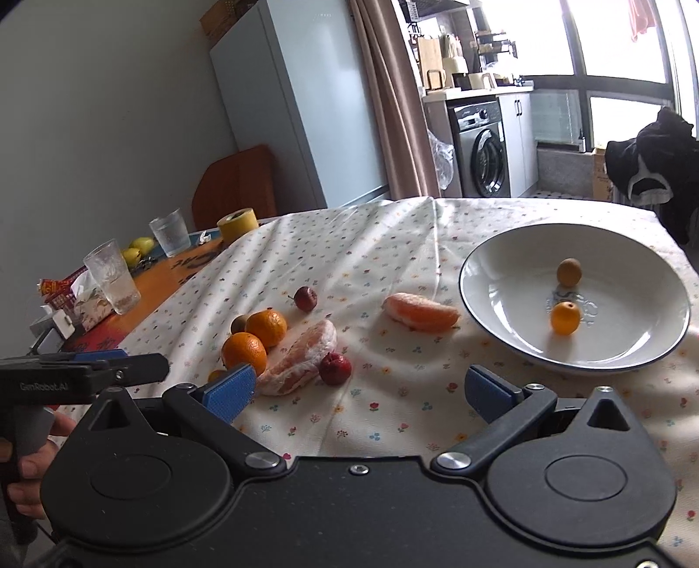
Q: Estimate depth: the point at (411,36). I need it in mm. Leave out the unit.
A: 1271
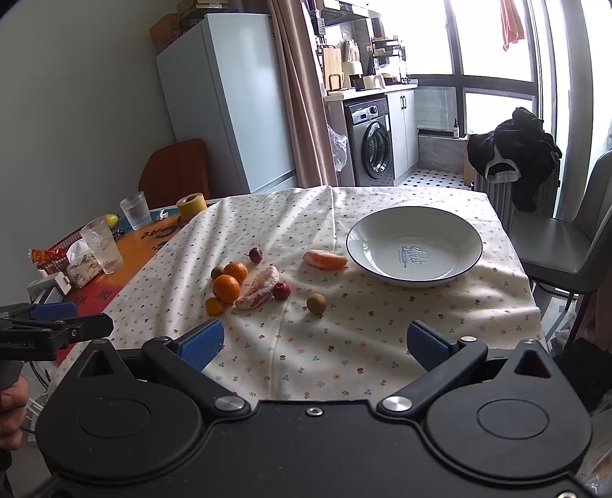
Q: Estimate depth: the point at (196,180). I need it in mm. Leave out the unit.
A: 1191
